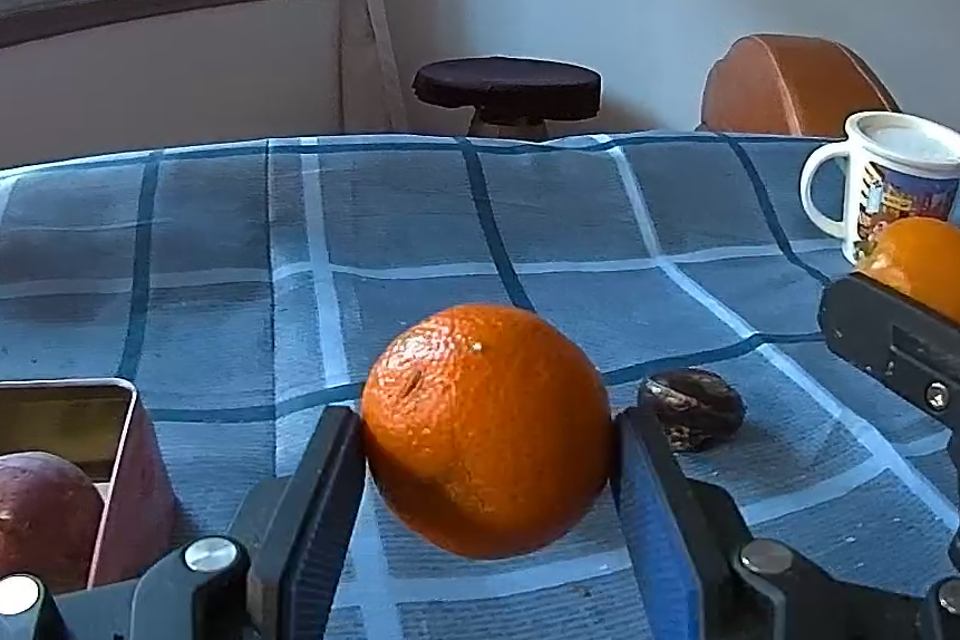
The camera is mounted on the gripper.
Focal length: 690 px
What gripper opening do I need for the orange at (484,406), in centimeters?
4.2 cm

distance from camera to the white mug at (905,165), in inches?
14.8 in

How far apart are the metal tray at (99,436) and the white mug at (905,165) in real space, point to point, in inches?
17.9 in

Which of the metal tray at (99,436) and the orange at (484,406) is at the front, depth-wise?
The orange

